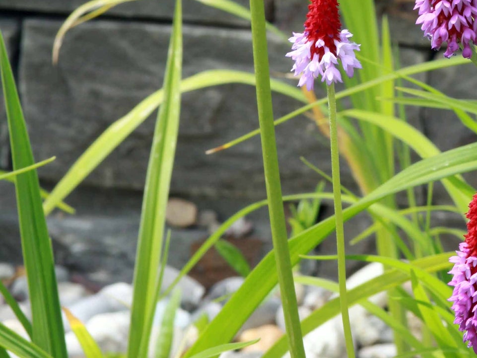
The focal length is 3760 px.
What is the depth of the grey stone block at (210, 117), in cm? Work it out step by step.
Edge pixels: (25, 117), (319, 134)
Physical span ~ 17.9 cm
Apparent span = sqrt((319 - 25)**2 + (134 - 117)**2) = 294 px
Distance = focal length * physical span / apparent span = 3760 * 17.9 / 294 = 228.9 cm
